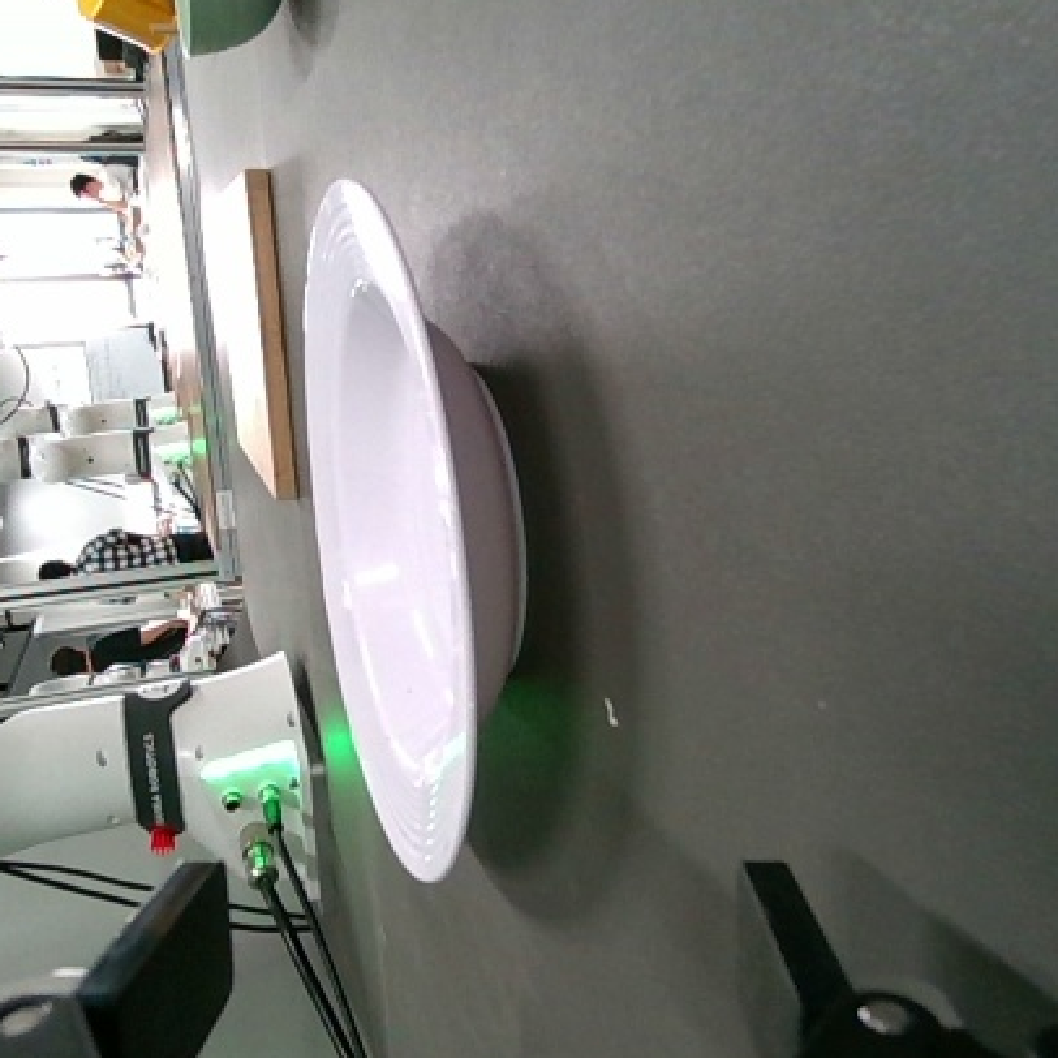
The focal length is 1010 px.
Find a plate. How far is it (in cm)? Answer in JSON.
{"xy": [410, 462], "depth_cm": 36.4}
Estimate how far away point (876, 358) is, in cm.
14.2
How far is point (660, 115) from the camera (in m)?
0.189
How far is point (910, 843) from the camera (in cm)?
14.8
